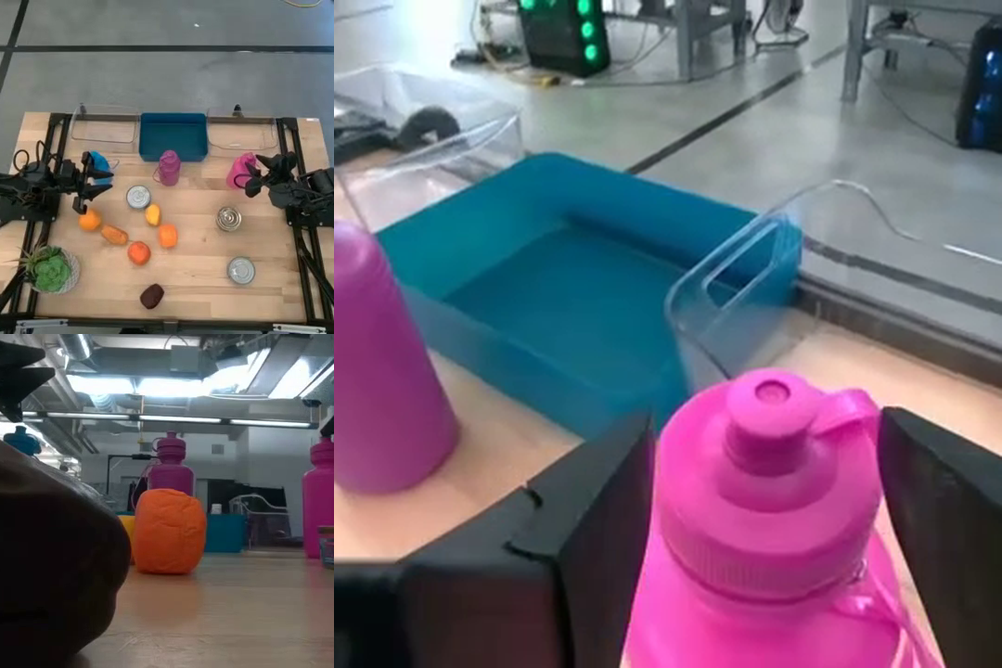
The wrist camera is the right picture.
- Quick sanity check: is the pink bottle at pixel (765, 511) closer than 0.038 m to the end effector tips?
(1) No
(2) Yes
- 2
